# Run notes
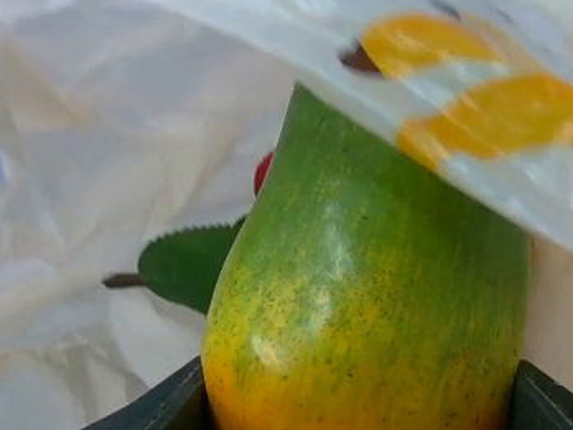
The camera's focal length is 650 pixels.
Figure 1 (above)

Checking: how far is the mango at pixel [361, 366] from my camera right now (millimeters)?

Around 104 mm

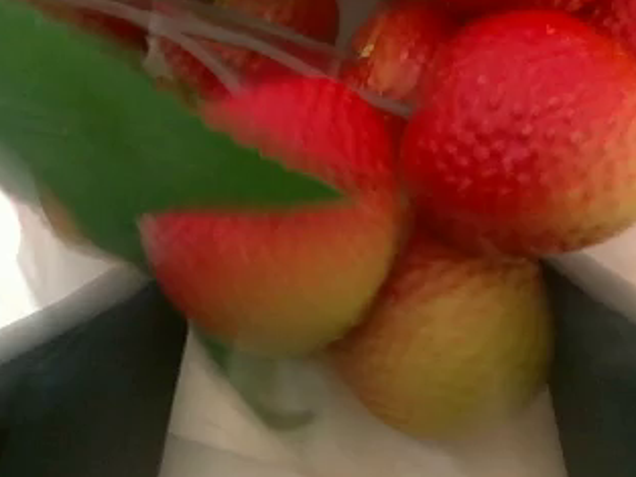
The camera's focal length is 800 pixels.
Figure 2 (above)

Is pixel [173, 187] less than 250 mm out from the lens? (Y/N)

Y

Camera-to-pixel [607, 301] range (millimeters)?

Around 108 mm

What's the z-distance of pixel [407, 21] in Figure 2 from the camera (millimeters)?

Around 116 mm

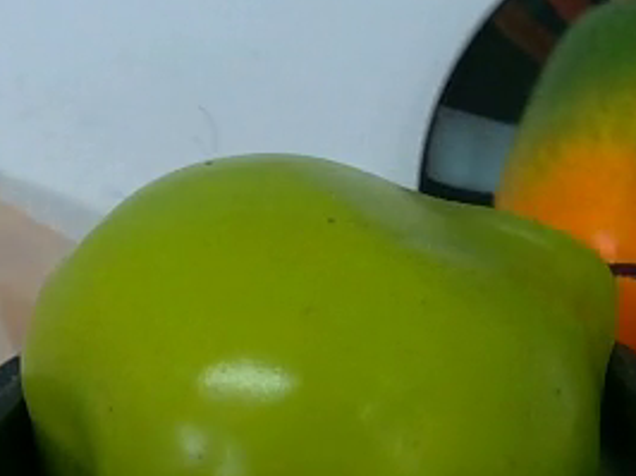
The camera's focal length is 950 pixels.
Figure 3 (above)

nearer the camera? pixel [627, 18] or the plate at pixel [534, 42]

Pixel [627, 18]

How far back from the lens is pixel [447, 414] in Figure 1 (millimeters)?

Around 106 mm

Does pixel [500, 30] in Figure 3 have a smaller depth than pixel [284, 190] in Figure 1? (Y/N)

N

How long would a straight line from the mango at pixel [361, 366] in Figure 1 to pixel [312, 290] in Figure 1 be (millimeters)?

Around 15 mm

